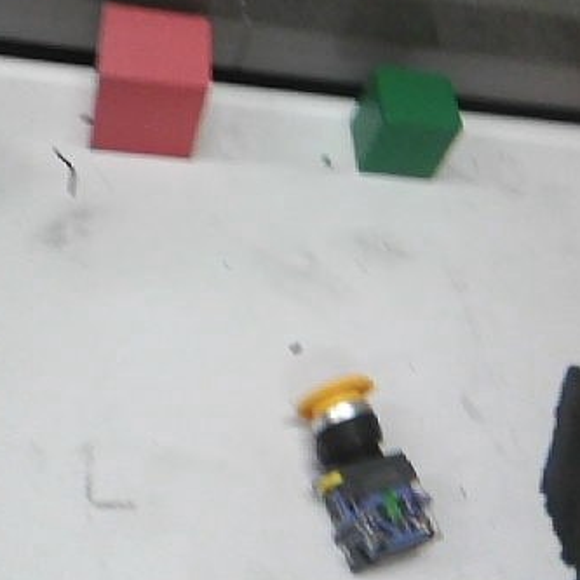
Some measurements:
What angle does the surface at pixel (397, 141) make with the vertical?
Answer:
3°
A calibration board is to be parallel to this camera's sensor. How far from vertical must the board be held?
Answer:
52°
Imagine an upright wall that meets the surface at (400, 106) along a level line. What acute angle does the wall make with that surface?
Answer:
86°
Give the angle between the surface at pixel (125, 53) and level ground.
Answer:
1°
